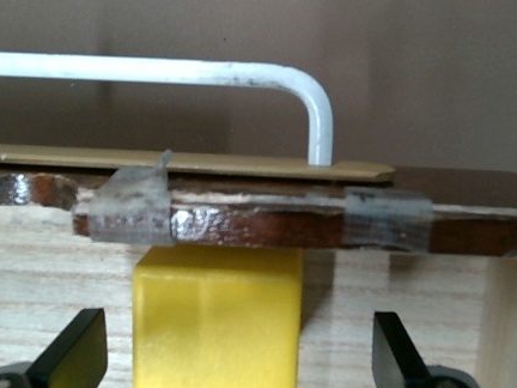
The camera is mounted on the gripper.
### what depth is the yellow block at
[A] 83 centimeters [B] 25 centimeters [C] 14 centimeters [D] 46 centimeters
C

